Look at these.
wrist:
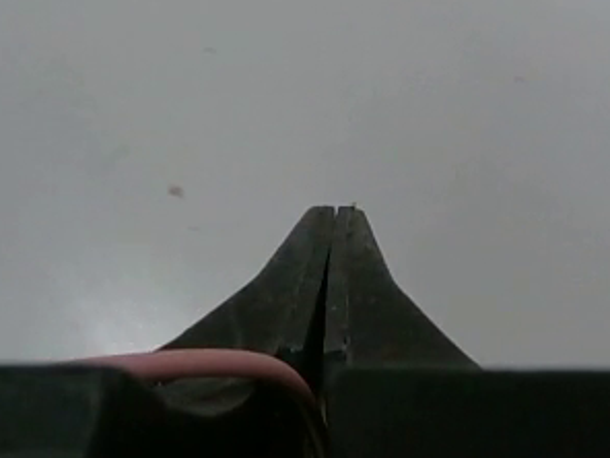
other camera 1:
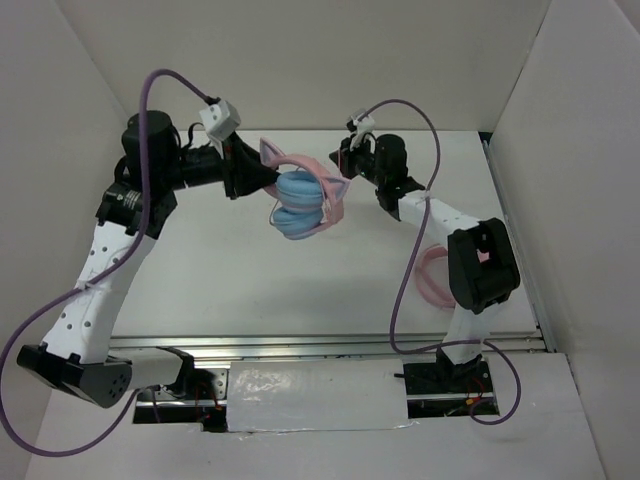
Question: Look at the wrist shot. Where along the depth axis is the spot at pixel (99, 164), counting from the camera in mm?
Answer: 409

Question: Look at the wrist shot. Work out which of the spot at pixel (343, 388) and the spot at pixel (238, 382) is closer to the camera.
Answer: spot at pixel (343, 388)

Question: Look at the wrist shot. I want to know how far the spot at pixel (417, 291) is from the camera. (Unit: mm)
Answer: 357

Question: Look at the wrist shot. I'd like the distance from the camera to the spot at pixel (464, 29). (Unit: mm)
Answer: 414

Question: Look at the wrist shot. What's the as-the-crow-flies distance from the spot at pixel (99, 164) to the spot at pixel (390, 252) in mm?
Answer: 153

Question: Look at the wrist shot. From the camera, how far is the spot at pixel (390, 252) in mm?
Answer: 366

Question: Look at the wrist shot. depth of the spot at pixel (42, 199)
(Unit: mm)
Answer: 406

